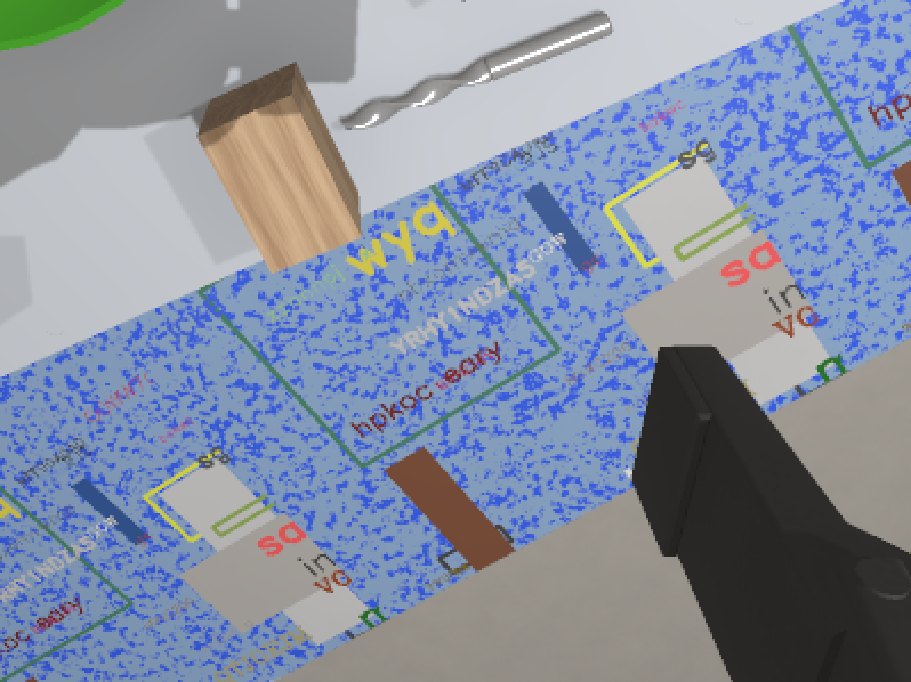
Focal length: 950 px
tool tip to the drill bit: 246 mm
fingers to the block at pixel <281, 167> forward along the tool axis: 204 mm
pixel <243, 279> distance to camera: 407 mm
the block at pixel <281, 167> lateral side vs the fingertips: left
pixel <243, 279> lateral offset from jaws: left by 37 mm
